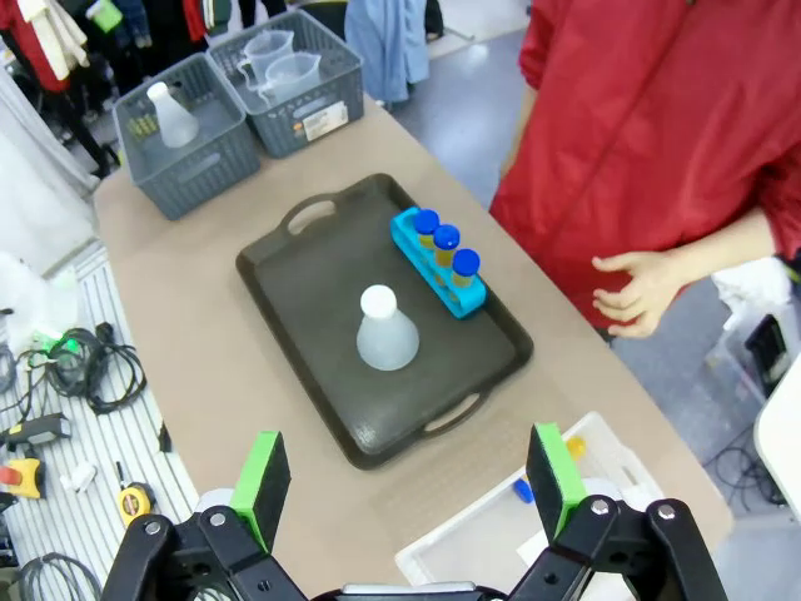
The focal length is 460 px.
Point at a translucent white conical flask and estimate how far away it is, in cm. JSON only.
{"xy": [388, 338], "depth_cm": 54.8}
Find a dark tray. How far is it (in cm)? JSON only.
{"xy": [307, 276], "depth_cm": 67.9}
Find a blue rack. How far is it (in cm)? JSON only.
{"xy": [463, 301], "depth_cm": 59.0}
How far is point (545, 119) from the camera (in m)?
0.609
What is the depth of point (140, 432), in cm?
72.7
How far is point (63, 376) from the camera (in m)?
0.744
